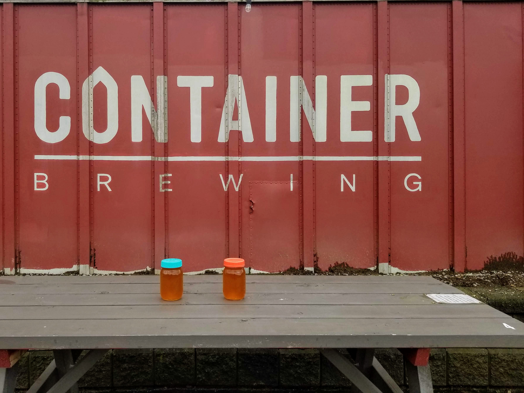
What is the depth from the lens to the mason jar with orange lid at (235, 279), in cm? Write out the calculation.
Edges: (234, 257), (234, 300)
Physical size across the line of sight: about 15.9 cm
Apparent size = 300 - 257 = 43 px
Focal length: about 450 px
Depth = focal length * physical size / apparent size = 450 * 15.9 / 43 = 166.4 cm
